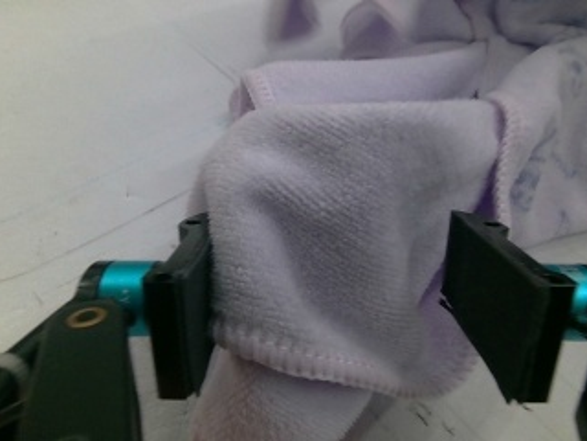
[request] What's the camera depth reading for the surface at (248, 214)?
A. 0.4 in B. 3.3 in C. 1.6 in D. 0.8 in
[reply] B. 3.3 in
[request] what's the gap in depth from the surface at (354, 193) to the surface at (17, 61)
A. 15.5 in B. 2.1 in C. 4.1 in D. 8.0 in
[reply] C. 4.1 in
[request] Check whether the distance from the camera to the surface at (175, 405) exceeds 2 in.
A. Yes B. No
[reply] A. Yes
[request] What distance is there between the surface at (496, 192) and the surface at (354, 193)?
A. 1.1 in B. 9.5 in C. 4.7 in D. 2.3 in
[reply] D. 2.3 in
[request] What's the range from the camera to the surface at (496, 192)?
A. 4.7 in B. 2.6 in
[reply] A. 4.7 in
